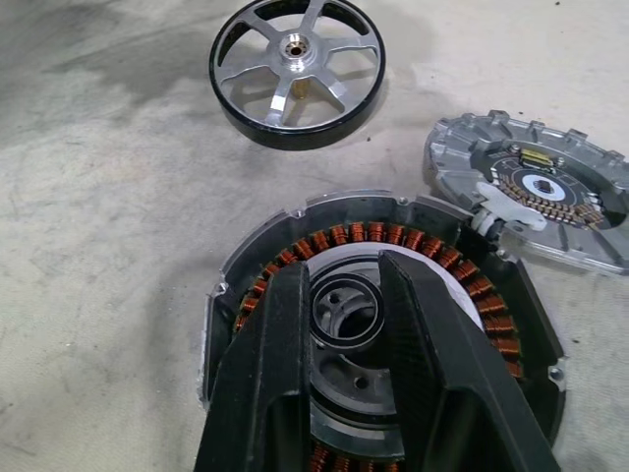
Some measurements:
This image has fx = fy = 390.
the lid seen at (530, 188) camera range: 0.149 m
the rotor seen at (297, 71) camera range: 0.189 m
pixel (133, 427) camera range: 0.123 m
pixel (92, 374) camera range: 0.135 m
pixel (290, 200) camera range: 0.172 m
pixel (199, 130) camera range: 0.201 m
